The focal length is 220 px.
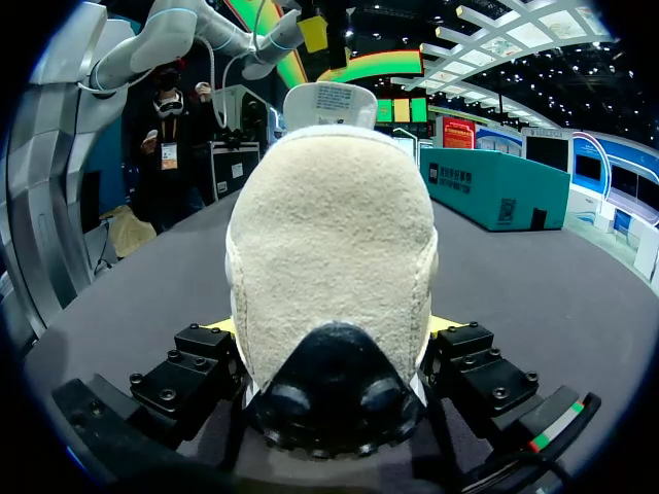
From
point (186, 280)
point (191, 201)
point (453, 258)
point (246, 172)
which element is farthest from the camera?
point (246, 172)

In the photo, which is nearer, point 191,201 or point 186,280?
point 186,280

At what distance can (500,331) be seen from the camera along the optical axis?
0.392 ft

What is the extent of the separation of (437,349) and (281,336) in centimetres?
6.1

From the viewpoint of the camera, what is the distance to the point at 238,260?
0.062 meters

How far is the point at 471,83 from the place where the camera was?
5.015m

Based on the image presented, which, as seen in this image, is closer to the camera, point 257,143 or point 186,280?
point 186,280

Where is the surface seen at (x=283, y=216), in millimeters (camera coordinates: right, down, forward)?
(-14, -6, 61)

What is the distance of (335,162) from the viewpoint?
0.061 meters

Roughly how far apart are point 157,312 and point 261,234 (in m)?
0.176

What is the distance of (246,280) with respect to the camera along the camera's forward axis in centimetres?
6.1

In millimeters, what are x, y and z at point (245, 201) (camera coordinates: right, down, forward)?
(-28, -11, 65)

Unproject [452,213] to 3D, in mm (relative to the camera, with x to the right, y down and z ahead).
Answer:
(253, -49, 417)

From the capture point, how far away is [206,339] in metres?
0.066

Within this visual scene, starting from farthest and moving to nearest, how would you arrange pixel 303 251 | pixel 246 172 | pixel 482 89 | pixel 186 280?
pixel 482 89, pixel 246 172, pixel 186 280, pixel 303 251

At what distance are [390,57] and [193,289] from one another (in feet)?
26.335

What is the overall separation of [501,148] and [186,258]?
346.86 inches

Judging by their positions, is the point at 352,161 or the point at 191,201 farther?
the point at 191,201

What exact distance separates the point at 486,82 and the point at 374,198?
8.223 m

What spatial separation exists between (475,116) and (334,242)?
28.014ft

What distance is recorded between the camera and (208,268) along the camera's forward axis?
223mm

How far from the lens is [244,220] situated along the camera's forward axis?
6.4cm

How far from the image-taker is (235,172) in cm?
218.6
